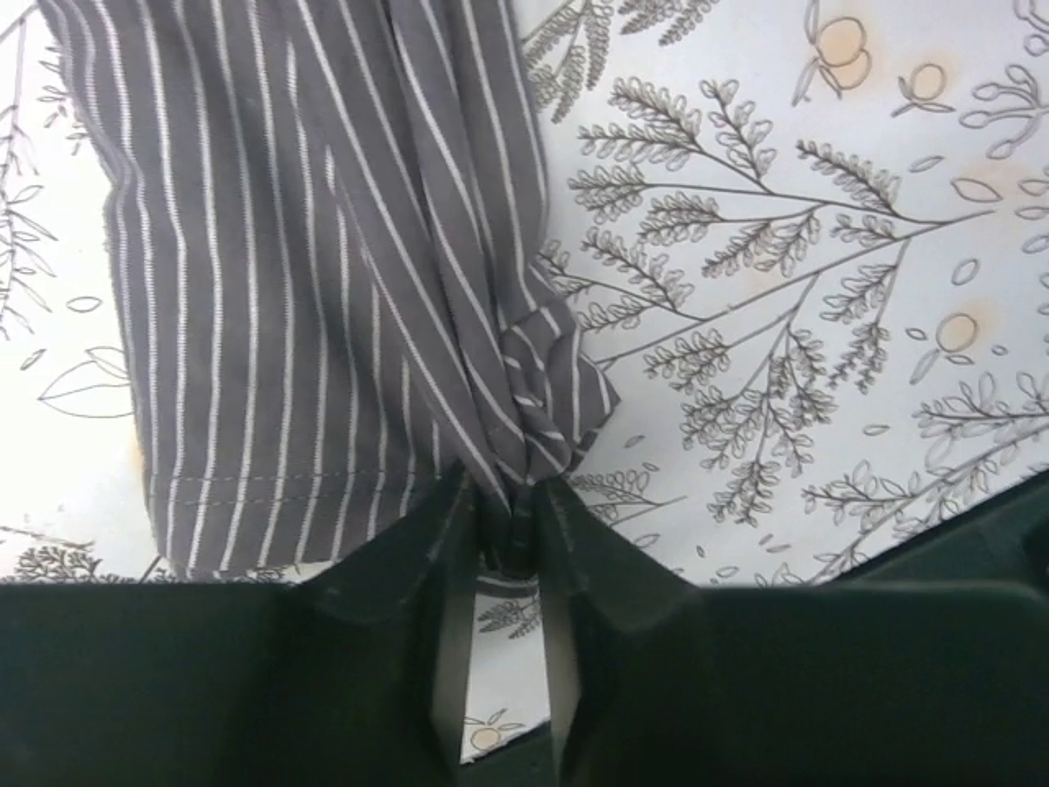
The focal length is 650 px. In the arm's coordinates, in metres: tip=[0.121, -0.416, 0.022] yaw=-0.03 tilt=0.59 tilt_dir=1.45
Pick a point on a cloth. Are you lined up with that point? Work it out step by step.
Cloth: pixel (923, 307)
Where the gripper would land: (505, 477)
Gap right in the image ≈ 0.095 m
Gap up in the image ≈ 0.040 m
Image right, in the arm's axes = (cos(yaw), sin(yaw)) = (cos(-0.03), sin(-0.03)) = (1.000, -0.030)
Image up, in the arm's axes = (-sin(yaw), cos(yaw)) = (0.030, 1.000)
Move = gap right * image right + gap up * image up = 0.095 * (1.000, -0.030) + 0.040 * (0.030, 1.000) = (0.096, 0.037) m
Goal = tip + move = (0.121, -0.416) + (0.096, 0.037) = (0.217, -0.379) m
Length of the move = sqrt(0.096^2 + 0.037^2) = 0.103 m
Lined up (within 0.02 m)? 0.103 >= 0.02, so no
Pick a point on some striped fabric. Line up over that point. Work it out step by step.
Striped fabric: pixel (345, 327)
Where the gripper would land: (505, 477)
Gap right in the image ≈ -0.034 m
Gap up in the image ≈ 0.036 m
Image right, in the arm's axes = (cos(yaw), sin(yaw)) = (cos(-0.03), sin(-0.03)) = (1.000, -0.030)
Image up, in the arm's axes = (-sin(yaw), cos(yaw)) = (0.030, 1.000)
Move = gap right * image right + gap up * image up = -0.034 * (1.000, -0.030) + 0.036 * (0.030, 1.000) = (-0.033, 0.037) m
Goal = tip + move = (0.121, -0.416) + (-0.033, 0.037) = (0.088, -0.379) m
Length of the move = sqrt((-0.033)^2 + 0.037^2) = 0.050 m
Lined up before moving (within 0.02 m)? 0.050 >= 0.02, so no
